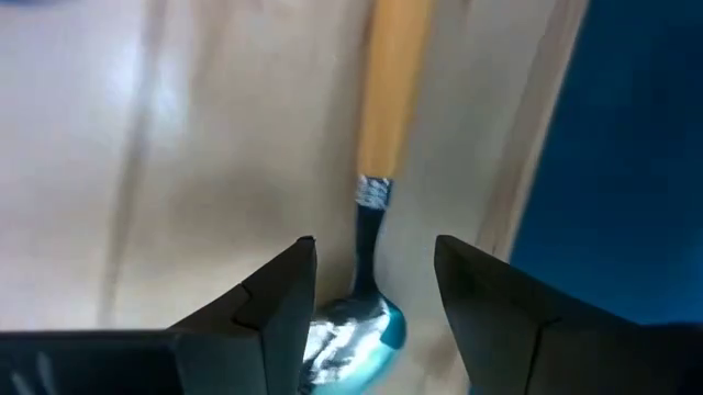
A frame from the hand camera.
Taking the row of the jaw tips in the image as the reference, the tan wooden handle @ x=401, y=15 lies above it.
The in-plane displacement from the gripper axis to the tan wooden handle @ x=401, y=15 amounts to 0.2 in to the right and 2.7 in up.
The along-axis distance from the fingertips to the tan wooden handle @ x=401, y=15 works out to 0.9 in.
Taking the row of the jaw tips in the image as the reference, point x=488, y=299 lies below it.
